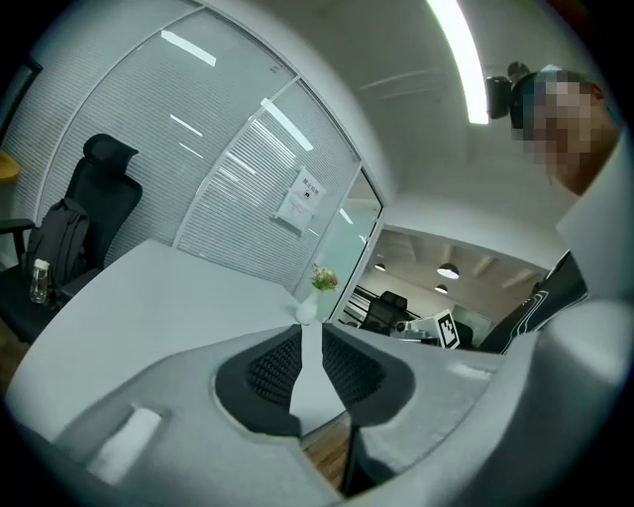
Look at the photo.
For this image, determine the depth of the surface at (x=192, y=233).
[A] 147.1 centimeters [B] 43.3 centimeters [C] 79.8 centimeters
[C] 79.8 centimeters
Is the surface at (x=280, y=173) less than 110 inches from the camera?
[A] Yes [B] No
[A] Yes
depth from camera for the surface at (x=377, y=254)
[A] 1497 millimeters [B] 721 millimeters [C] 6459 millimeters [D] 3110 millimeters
[C] 6459 millimeters
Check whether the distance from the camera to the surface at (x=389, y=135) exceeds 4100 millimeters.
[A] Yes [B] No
[B] No
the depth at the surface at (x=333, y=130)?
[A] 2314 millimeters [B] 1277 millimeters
[B] 1277 millimeters
